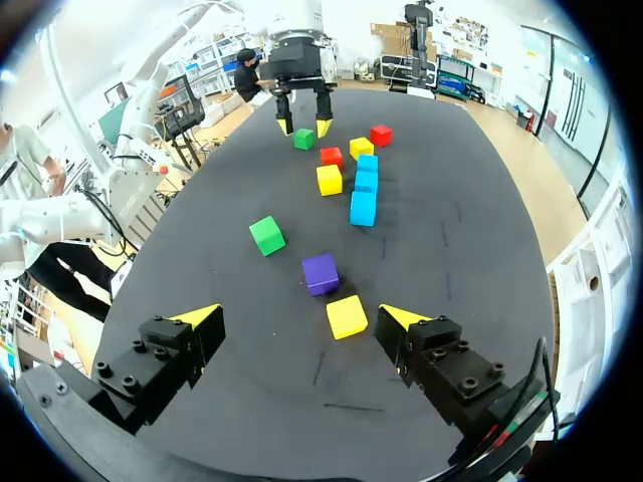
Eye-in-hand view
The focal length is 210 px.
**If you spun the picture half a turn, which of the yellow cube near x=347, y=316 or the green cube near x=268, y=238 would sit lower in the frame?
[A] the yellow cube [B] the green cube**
[B]

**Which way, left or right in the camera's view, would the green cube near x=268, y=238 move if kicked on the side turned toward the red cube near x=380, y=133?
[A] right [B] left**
[B]

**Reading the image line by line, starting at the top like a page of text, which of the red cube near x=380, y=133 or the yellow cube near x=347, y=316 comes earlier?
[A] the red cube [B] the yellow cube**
[A]

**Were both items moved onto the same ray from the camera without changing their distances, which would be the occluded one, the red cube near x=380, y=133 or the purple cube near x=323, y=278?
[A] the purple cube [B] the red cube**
[B]

